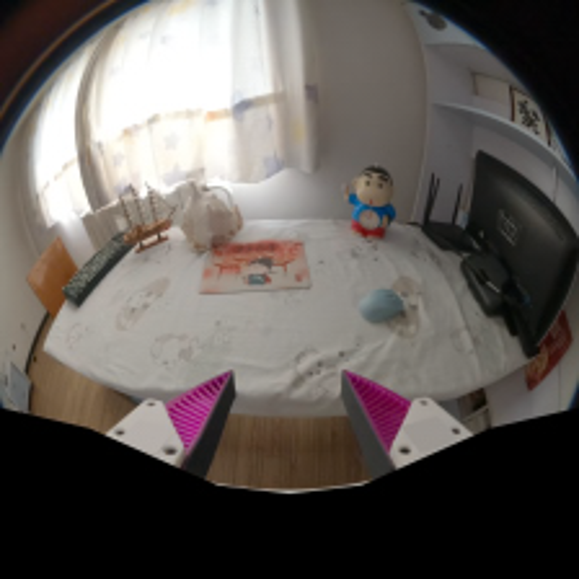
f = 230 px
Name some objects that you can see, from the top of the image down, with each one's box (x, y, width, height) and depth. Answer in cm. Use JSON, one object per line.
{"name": "cartoon boy figurine", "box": [344, 165, 51, 73], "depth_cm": 53.9}
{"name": "white plastic bag", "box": [178, 181, 65, 72], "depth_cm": 58.2}
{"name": "wooden model ship", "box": [119, 186, 57, 67], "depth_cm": 59.4}
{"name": "red illustrated placemat", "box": [199, 240, 111, 55], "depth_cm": 56.9}
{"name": "cartoon boy figurine", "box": [243, 256, 31, 28], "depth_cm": 55.5}
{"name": "light blue computer mouse", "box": [359, 290, 44, 33], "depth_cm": 42.4}

